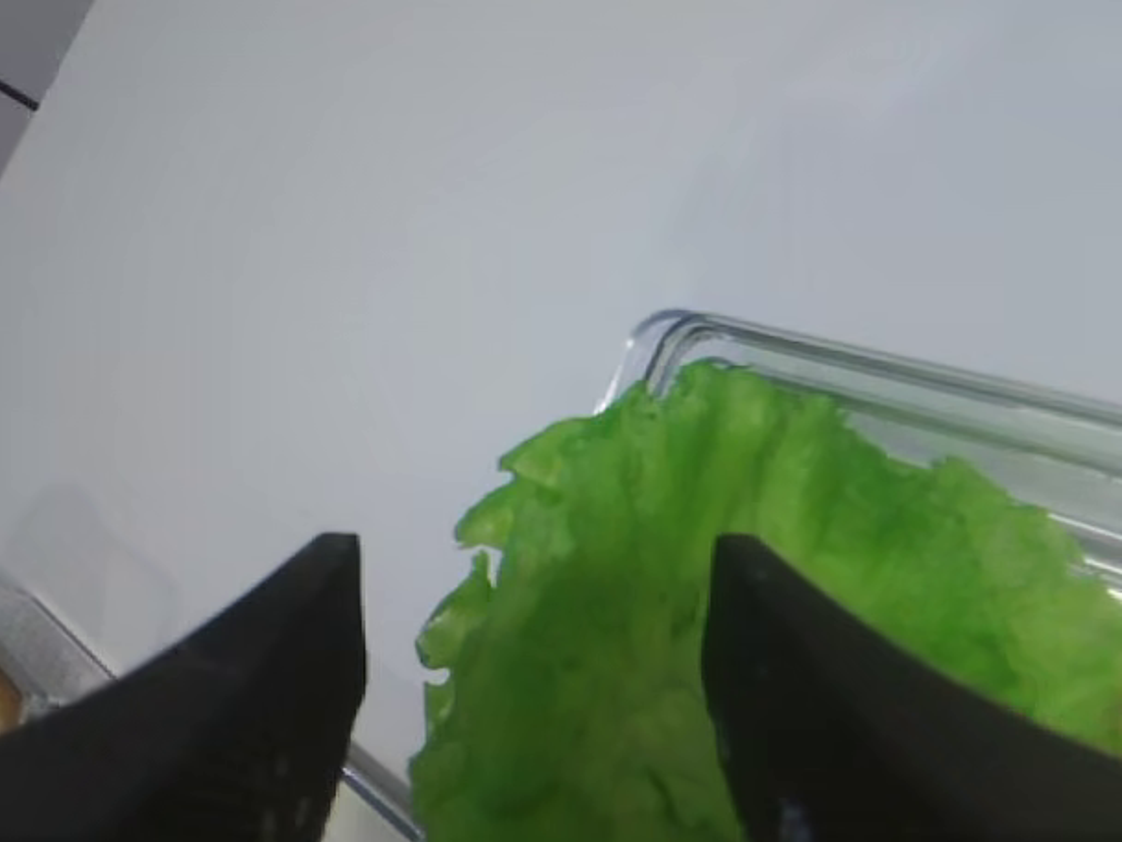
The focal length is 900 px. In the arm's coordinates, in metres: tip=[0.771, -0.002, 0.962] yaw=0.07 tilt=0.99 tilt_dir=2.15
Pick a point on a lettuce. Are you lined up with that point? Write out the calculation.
Lettuce: pixel (565, 767)
Spot straight below the gripper: (830, 699)
Offset right in the image ≈ -0.021 m
Offset up in the image ≈ -0.018 m
Image right, in the arm's axes = (cos(yaw), sin(yaw)) = (cos(0.07), sin(0.07)) = (0.998, 0.070)
Image up, in the arm's axes = (-sin(yaw), cos(yaw)) = (-0.070, 0.998)
Move = offset right × image right + offset up × image up = -0.021 × (0.998, 0.070) + (-0.018) × (-0.070, 0.998) = (-0.020, -0.019) m
New position = tip + move = (0.771, -0.002) + (-0.020, -0.019) = (0.751, -0.021) m
Distance to move = √((-0.020)² + (-0.019)²) = 0.028 m
Lined up (within 0.02 m)? 0.028 ≥ 0.02, so no
